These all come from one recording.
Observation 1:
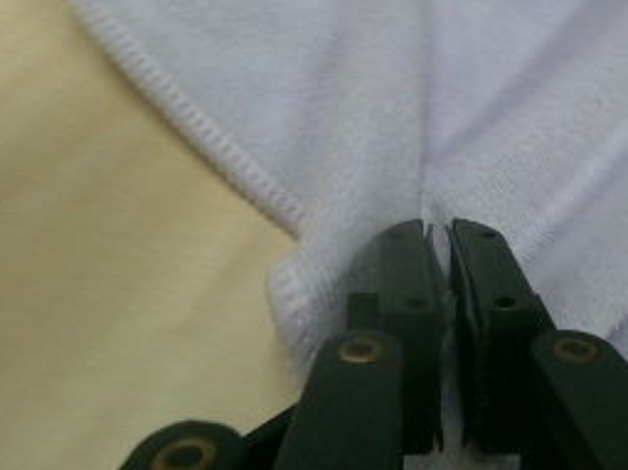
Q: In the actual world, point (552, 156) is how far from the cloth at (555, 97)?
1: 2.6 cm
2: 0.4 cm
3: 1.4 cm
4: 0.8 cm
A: 1
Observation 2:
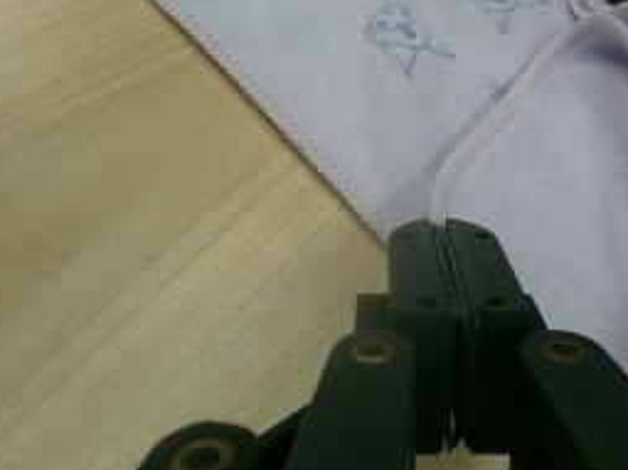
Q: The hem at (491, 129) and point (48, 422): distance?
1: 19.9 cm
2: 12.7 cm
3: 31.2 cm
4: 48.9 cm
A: 2
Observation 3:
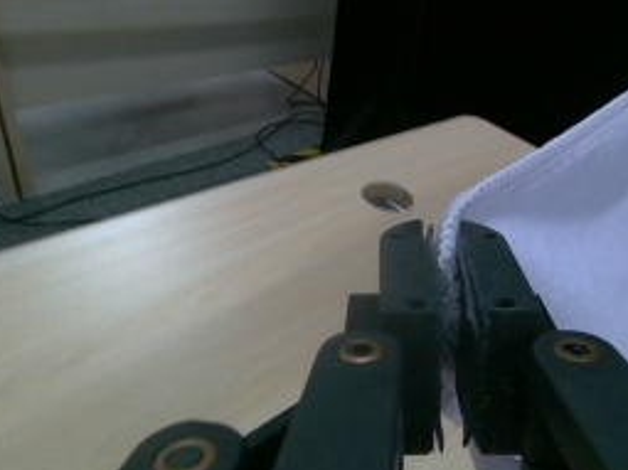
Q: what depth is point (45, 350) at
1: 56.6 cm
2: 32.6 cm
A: 2
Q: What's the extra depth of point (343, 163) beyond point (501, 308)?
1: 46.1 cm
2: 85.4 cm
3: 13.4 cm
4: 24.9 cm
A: 1
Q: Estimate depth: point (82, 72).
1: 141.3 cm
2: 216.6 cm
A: 1
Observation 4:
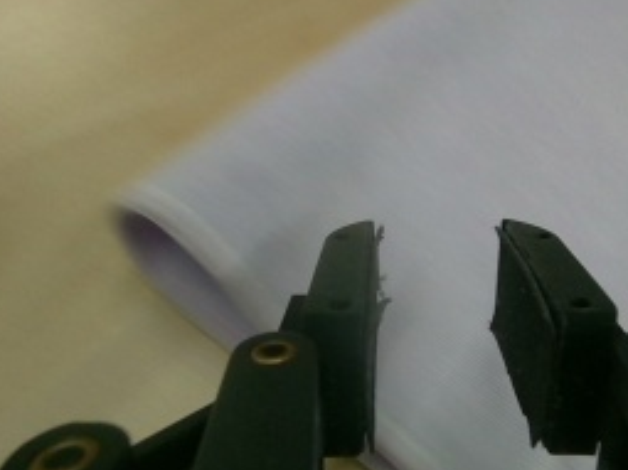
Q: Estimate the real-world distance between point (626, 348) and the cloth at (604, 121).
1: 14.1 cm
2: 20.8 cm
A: 2
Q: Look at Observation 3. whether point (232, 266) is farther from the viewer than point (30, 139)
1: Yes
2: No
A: 2
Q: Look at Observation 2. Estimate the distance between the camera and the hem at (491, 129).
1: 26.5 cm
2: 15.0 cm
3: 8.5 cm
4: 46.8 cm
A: 2
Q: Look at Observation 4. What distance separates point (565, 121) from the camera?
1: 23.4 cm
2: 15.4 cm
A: 1
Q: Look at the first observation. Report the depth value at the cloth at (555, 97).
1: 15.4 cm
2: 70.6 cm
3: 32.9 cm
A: 1
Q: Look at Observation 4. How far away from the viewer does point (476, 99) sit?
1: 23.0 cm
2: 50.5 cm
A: 1
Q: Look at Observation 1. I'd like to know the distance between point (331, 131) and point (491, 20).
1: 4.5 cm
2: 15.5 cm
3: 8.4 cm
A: 3
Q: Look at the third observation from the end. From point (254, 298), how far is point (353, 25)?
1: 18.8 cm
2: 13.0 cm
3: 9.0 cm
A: 3
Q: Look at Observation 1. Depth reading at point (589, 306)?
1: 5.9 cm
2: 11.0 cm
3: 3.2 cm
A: 2
